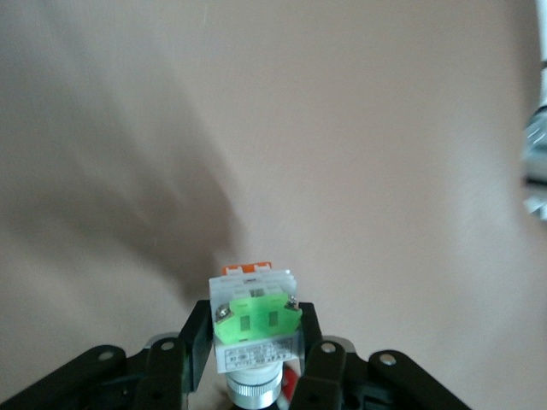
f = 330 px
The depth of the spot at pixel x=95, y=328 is 17.7 cm.
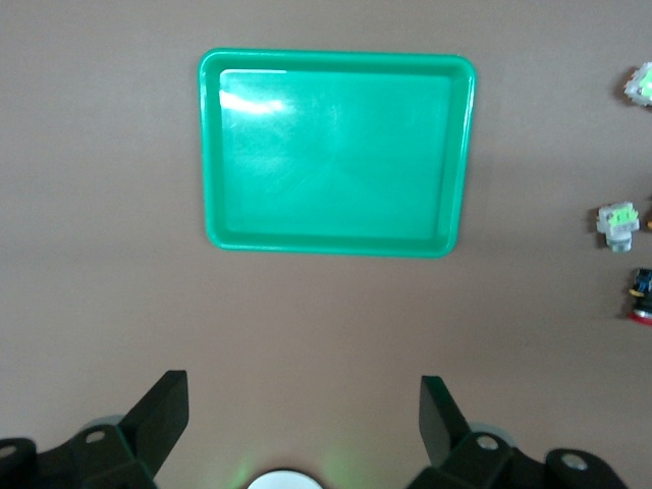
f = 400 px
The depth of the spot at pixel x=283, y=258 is 56.8 cm.
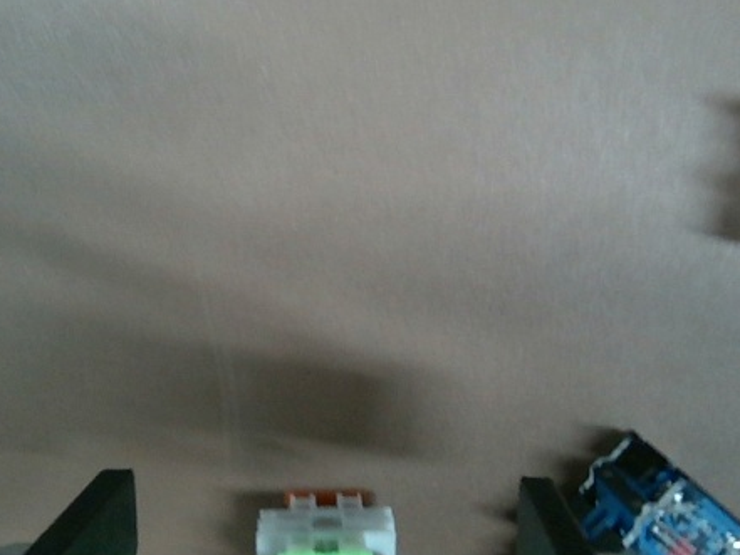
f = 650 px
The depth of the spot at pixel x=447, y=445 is 18.7 cm.
